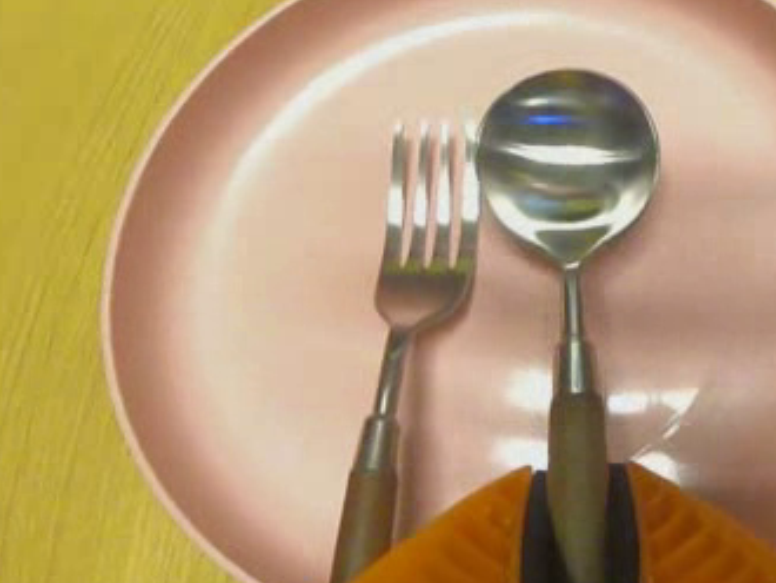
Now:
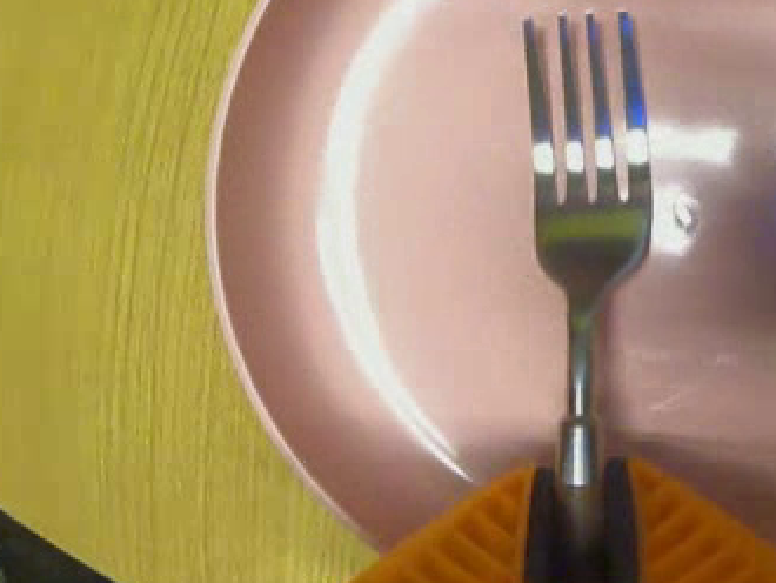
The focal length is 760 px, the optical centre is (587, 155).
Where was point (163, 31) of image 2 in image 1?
[95, 133]
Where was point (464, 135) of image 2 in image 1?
[322, 218]
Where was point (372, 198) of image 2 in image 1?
[242, 265]
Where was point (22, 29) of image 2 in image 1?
out of view
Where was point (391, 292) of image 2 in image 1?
[245, 342]
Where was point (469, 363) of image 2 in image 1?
[303, 406]
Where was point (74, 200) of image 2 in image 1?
out of view
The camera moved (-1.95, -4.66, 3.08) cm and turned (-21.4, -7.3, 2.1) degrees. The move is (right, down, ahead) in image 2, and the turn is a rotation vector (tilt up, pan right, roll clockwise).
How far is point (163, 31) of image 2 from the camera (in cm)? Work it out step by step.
Same point in image 1: (95, 133)
Lens distortion: too large to triangulate
Estimated depth: about 19.7 cm
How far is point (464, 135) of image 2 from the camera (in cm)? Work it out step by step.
Same point in image 1: (322, 218)
Lens distortion: too large to triangulate
Estimated depth: about 16.3 cm
